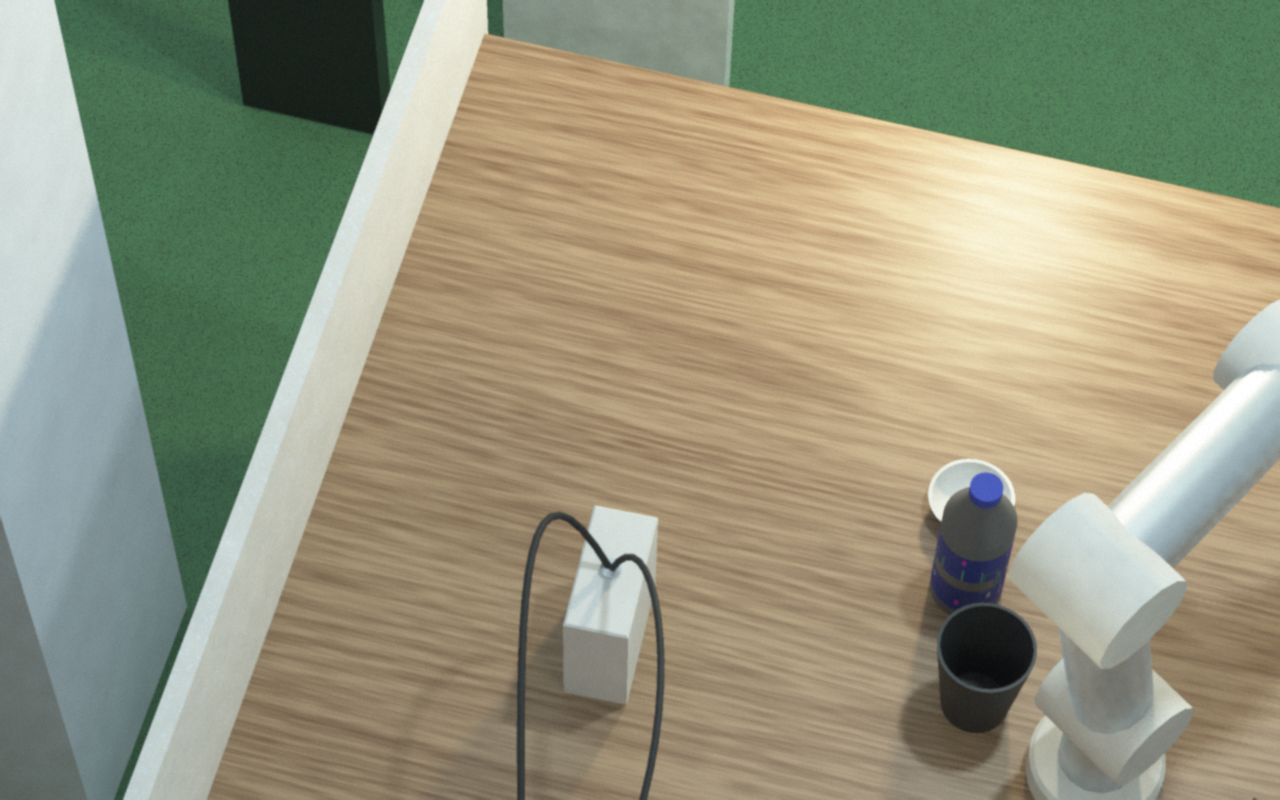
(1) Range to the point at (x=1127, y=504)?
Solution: About 258 centimeters
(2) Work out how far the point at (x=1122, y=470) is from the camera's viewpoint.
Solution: About 316 centimeters
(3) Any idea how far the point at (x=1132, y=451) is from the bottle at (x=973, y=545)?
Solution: About 29 centimeters
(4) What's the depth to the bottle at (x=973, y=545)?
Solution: About 296 centimeters
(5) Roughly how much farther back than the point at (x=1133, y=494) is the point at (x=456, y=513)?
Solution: About 53 centimeters
